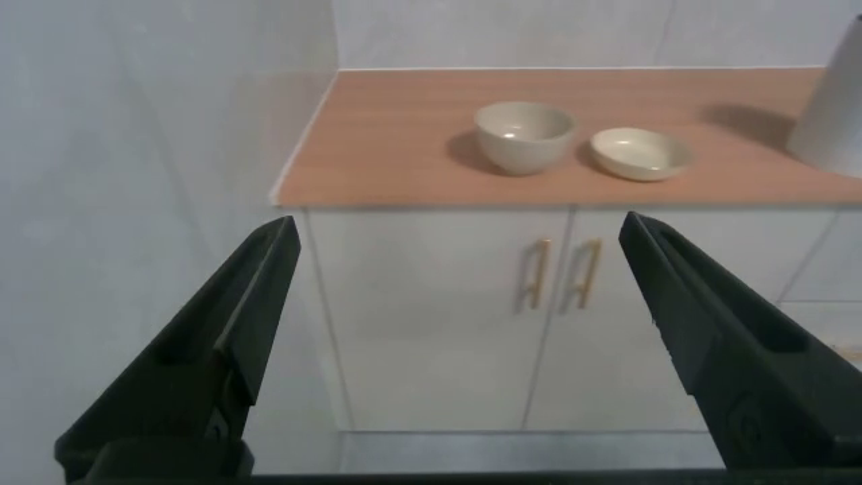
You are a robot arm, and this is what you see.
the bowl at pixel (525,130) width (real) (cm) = 12.5
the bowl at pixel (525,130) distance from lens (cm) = 68.1
